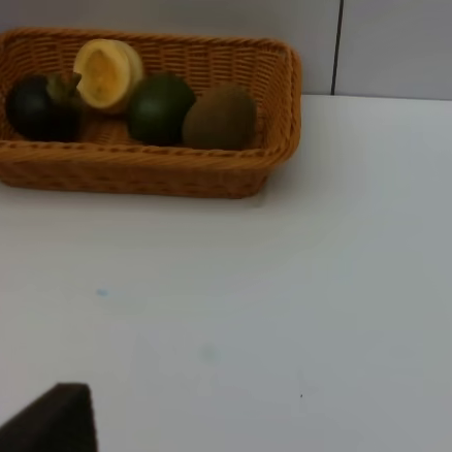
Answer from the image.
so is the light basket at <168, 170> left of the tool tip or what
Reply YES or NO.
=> YES
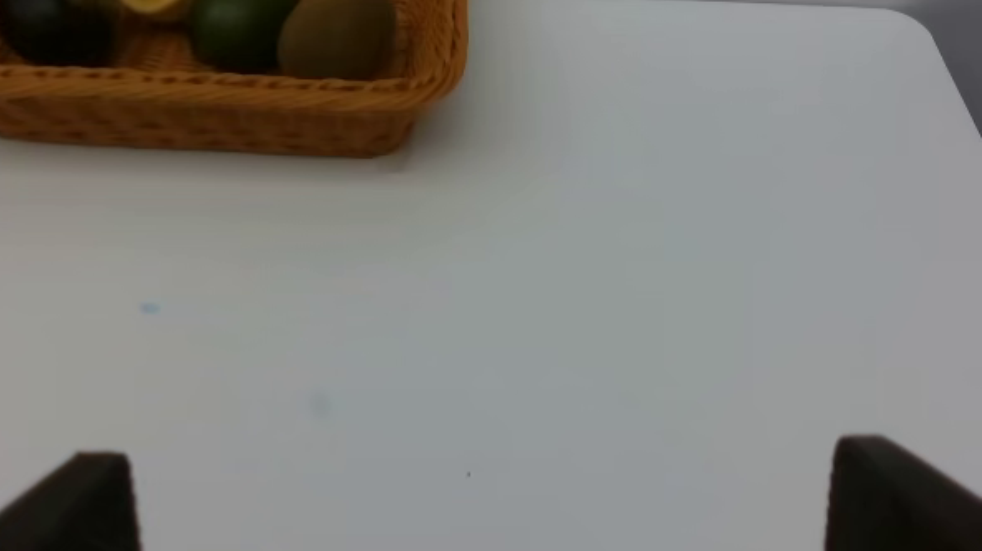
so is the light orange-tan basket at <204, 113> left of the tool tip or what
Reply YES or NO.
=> YES
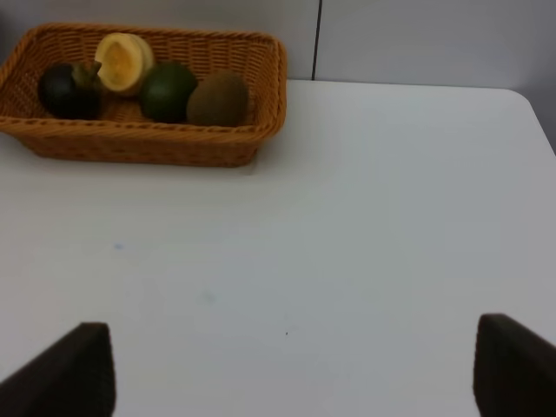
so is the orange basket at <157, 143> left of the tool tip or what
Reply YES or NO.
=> YES
